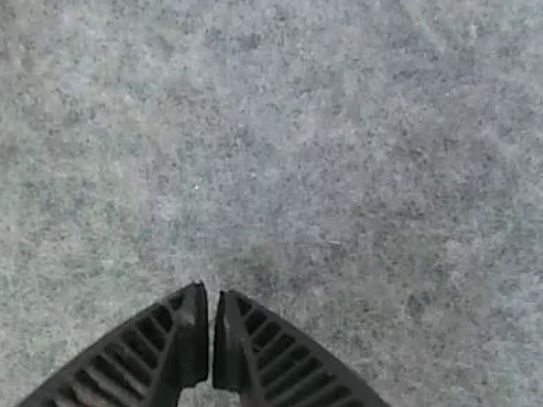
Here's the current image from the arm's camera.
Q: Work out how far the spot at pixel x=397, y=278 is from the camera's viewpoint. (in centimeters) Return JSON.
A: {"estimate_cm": 16.1}
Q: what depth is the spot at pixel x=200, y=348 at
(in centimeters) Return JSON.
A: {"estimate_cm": 12.4}
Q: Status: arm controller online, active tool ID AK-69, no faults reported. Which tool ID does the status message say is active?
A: Tool ID AK-69
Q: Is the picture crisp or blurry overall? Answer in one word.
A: Blurry
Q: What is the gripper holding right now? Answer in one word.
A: Nothing
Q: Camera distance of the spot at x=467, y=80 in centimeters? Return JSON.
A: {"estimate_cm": 17.7}
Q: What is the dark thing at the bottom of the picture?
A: It is a pair of black, ribbed gripper fingers.
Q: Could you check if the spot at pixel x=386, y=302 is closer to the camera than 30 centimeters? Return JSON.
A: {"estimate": true}
